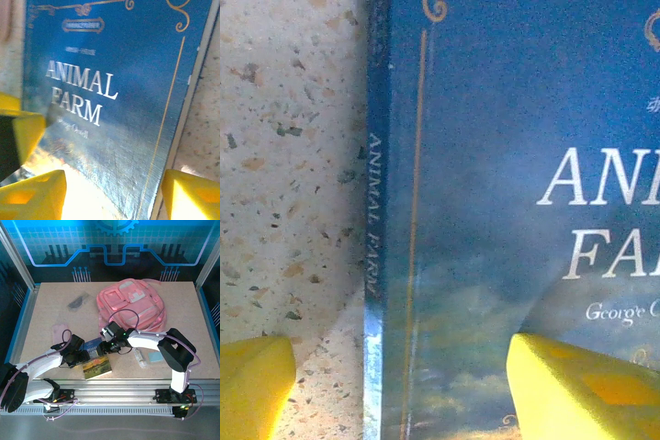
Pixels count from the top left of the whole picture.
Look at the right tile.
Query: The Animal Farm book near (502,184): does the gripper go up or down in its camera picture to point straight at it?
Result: up
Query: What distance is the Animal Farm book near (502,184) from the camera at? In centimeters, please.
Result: 7.5 cm
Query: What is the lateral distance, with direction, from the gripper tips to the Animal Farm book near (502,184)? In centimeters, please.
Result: right by 2.2 cm
